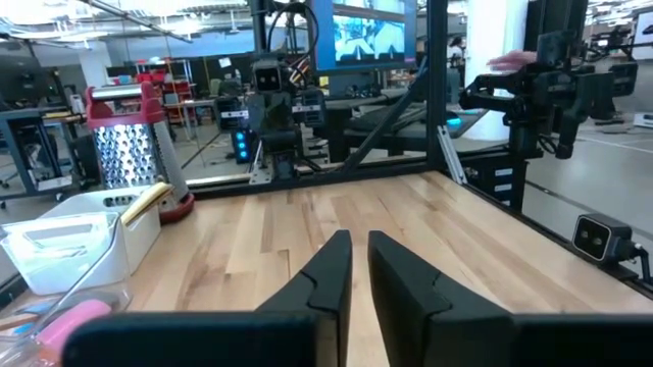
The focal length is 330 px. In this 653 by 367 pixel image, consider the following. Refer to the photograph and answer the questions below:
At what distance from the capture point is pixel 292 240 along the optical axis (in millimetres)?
421

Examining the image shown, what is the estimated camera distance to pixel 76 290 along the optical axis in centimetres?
34.9

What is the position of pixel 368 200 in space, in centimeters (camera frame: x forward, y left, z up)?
(50.8, -6.0, -2.2)

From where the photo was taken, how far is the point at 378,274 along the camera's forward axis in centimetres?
9.0

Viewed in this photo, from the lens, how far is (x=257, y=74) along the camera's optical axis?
20.05 inches

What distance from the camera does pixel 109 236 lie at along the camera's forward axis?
1.196ft

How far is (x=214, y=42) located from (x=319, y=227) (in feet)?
9.703

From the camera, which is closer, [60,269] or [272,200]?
[60,269]

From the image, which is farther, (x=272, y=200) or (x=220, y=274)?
(x=272, y=200)

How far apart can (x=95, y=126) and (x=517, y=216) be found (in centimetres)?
61.7

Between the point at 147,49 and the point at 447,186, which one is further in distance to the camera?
the point at 147,49

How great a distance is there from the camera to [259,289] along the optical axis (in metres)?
0.340

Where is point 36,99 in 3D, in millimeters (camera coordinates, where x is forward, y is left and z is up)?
(1668, 1497, 444)

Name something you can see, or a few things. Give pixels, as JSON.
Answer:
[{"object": "monitor", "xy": [372, 30]}]

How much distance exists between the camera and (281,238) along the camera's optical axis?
0.428m

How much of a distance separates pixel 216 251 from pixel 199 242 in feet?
0.132

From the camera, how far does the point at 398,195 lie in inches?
20.27

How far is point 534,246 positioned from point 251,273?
31.7cm
